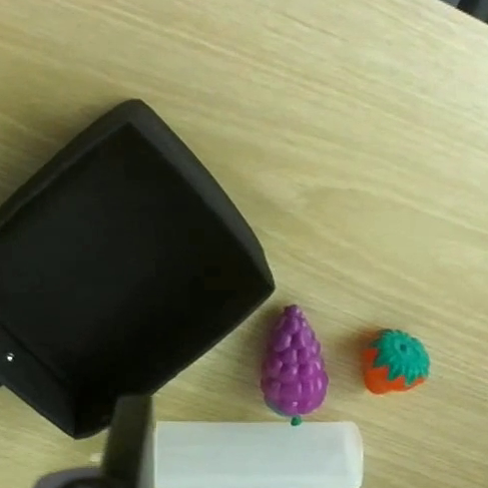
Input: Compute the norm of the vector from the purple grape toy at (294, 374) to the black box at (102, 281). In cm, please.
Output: Around 14.2 centimetres.
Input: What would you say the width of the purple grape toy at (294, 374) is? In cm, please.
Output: Around 4.2 centimetres across.
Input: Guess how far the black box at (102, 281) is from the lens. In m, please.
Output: Approximately 0.489 metres.
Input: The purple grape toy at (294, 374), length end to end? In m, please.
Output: Maybe 0.068 metres.
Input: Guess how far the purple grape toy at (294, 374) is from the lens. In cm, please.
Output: It's about 49.1 centimetres away.
